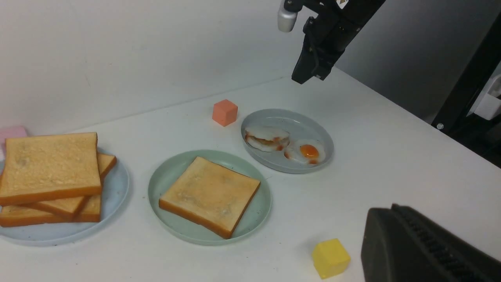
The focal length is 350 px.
- Does a tool sliding straight from the white egg at (x=305, y=150) to the toast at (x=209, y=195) move toward the image's left edge?
- Yes
- If a sideways scanning beam hits the toast after the white egg at (x=305, y=150), is it travelling toward the right or left?
- Left
